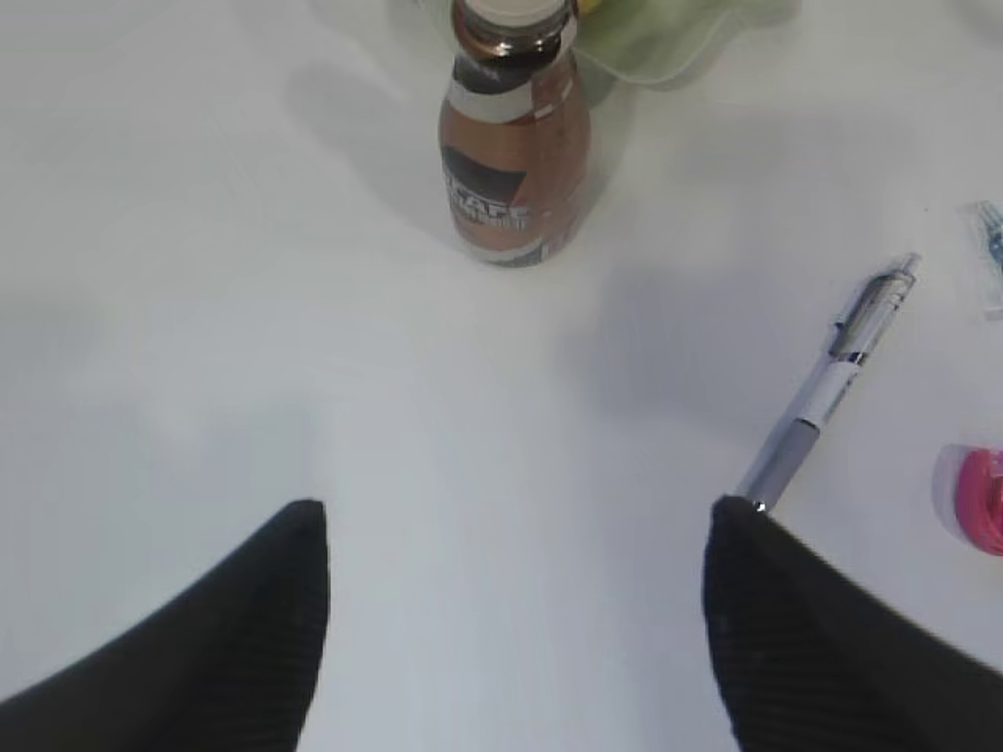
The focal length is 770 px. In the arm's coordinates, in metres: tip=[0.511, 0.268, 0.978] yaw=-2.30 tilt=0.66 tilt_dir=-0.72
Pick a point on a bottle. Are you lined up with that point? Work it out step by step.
Bottle: pixel (513, 124)
Where the gripper would land if it went straight down: (511, 569)
Error right in the picture: about -0.001 m
Error up in the picture: about 0.138 m
Picture right, in the arm's axes = (cos(yaw), sin(yaw)) = (cos(-2.30), sin(-2.30)) = (-0.666, -0.746)
Picture up, in the arm's axes = (-sin(yaw), cos(yaw)) = (0.746, -0.666)
Move = error right * picture right + error up * picture up = -0.001 * (-0.666, -0.746) + 0.138 * (0.746, -0.666) = (0.104, -0.091) m
Goal = tip + move = (0.511, 0.268) + (0.104, -0.091) = (0.615, 0.177) m
Length of the move = sqrt(0.104^2 + (-0.091)^2) = 0.138 m
Lined up (within 0.02 m)? 0.138 >= 0.02, so no
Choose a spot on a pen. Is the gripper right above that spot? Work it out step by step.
Pen: pixel (869, 320)
Where the gripper would land if it went straight down: (511, 569)
Error right in the picture: about 0.153 m
Error up in the picture: about 0.106 m
Picture right, in the arm's axes = (cos(yaw), sin(yaw)) = (cos(-2.30), sin(-2.30)) = (-0.666, -0.746)
Picture up, in the arm's axes = (-sin(yaw), cos(yaw)) = (0.746, -0.666)
Move = error right * picture right + error up * picture up = 0.153 * (-0.666, -0.746) + 0.106 * (0.746, -0.666) = (-0.023, -0.185) m
Goal = tip + move = (0.511, 0.268) + (-0.023, -0.185) = (0.488, 0.083) m
Length of the move = sqrt((-0.023)^2 + (-0.185)^2) = 0.186 m
Lined up (within 0.02 m)? 0.186 >= 0.02, so no
